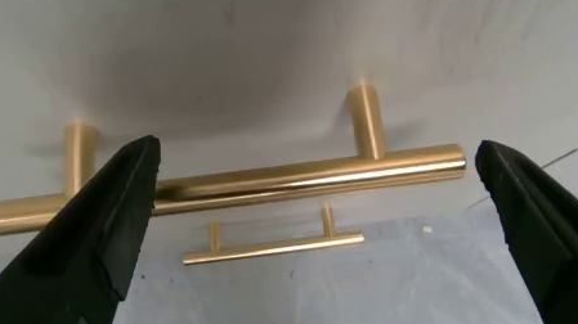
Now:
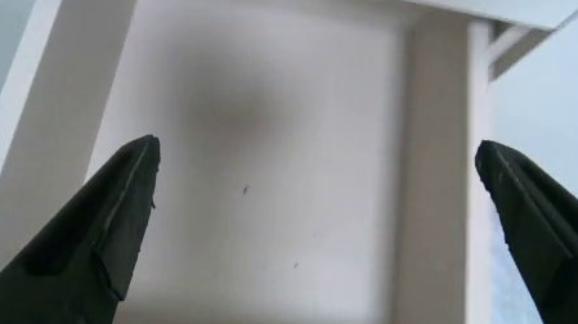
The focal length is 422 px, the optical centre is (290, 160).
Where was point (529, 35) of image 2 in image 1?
out of view
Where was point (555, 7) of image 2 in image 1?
out of view
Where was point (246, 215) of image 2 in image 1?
out of view
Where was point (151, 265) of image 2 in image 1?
out of view
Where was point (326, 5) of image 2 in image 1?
out of view
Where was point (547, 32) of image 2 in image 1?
out of view
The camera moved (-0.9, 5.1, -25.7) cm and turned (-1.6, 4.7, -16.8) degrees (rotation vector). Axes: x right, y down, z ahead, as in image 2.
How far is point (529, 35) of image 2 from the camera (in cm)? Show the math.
Same point in image 1: out of view, so can't triangulate
Depth by eye ≈ 30.5 cm
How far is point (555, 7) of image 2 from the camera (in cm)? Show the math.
Same point in image 1: out of view, so can't triangulate
Depth by eye ≈ 26.4 cm
